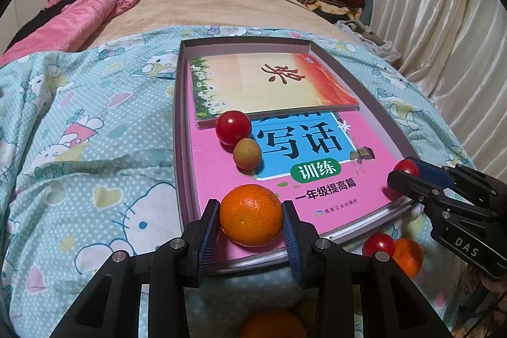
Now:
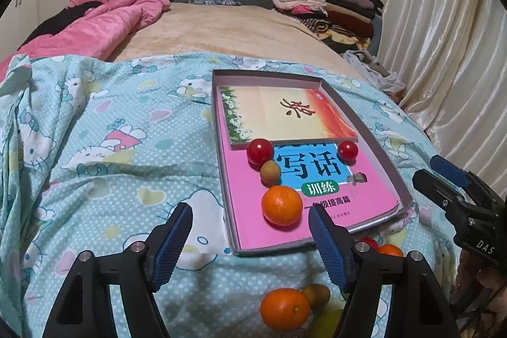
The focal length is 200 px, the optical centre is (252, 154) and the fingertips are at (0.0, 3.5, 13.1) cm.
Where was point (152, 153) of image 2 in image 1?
[104, 144]
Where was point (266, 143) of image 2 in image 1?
[240, 116]
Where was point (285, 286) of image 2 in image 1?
[274, 306]
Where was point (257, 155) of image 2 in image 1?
[228, 132]
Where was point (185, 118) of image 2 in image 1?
[148, 98]
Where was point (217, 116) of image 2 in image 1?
[181, 89]
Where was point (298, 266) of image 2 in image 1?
[287, 284]
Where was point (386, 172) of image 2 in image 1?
[397, 145]
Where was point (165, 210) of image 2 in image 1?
[122, 212]
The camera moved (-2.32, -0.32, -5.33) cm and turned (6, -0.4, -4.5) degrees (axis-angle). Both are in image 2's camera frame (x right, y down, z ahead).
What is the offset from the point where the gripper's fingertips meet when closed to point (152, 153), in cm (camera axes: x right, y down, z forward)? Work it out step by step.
Same point in image 1: (104, 144)
Lens distortion: too large to triangulate
Estimated depth: about 19.9 cm
Right of the camera: about -10.8 cm
Down from the camera: about -0.1 cm
Offset = (right, down, depth) - fingertips = (-10.8, -0.1, 19.9) - (0.0, 3.5, 13.1) = (-10.8, -3.6, 6.8) cm
Between the fingers? no
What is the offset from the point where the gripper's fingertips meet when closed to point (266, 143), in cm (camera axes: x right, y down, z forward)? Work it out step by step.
Same point in image 1: (240, 116)
Lens distortion: small
Without the rotation = (240, 116) rotated by (-6, 0.4, 4.5) degrees = (244, 137)
Parallax in x = 244 - 266 = -22 px
Pixels from centre = 244 - 252 = -8 px
Depth = (focal length * move right - pixels from centre * move ahead) / parallax = (200 * (-2.32) - (-8) * (-5.33)) / (-22) = (-464 - 42.64) / (-22) = -506.64 / (-22) = 23.0 cm
Right of the camera = (x - centre x) * depth / focal length = (266 - 252) * 23.0 / 200 = 1.6 cm
Down from the camera = (y - centre y) * depth / focal length = (143 - 154) * 23.0 / 200 = -1.3 cm
Offset = (right, down, depth) - fingertips = (1.6, -1.3, 23.0) - (0.0, 3.5, 13.1) = (1.6, -4.8, 9.9) cm
Between the fingers? no
